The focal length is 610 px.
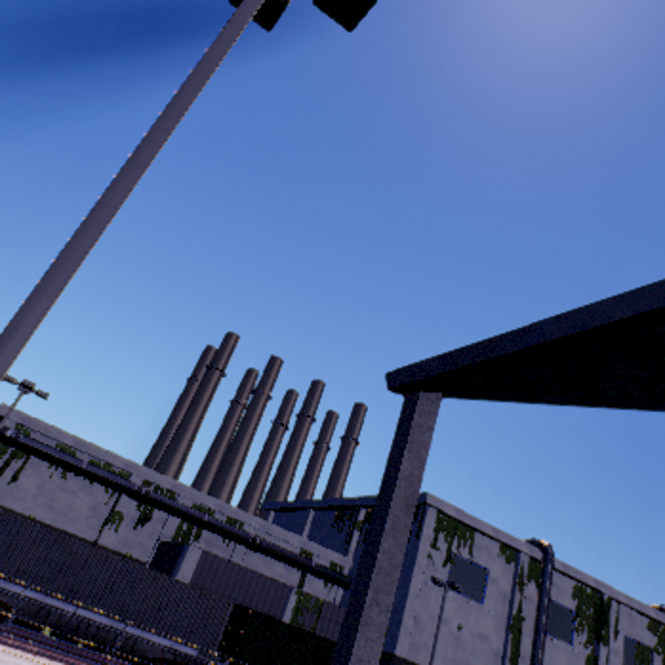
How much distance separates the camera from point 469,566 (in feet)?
170

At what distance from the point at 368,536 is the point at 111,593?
1181 inches

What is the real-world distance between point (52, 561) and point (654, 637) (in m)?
53.9

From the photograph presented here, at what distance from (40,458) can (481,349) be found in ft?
155

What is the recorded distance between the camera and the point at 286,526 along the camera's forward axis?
71320 millimetres

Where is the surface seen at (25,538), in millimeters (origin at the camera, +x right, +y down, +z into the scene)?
(-13827, 8941, 30595)

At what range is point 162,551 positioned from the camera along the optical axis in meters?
48.1

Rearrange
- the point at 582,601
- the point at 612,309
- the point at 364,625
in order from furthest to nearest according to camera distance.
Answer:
the point at 582,601, the point at 364,625, the point at 612,309

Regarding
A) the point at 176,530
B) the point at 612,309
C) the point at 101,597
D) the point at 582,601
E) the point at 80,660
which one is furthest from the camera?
the point at 582,601

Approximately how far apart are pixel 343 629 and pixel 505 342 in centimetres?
260

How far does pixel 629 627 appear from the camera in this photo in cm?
5839

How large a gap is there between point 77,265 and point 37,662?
82.6 ft

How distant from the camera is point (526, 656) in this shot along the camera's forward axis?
2056 inches

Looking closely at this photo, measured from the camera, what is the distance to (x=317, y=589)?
5539cm

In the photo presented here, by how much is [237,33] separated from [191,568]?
136 feet

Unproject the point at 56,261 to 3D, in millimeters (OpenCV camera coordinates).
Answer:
(-2139, -589, 4850)

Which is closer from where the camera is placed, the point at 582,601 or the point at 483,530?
the point at 483,530

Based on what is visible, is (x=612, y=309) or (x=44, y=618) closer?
(x=612, y=309)

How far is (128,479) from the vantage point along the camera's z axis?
49884 millimetres

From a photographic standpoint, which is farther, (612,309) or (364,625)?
(364,625)

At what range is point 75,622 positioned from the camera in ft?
101

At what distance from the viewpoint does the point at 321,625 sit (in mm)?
46447

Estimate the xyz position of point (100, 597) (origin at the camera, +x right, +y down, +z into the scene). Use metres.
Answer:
(-10.66, 11.86, 31.54)
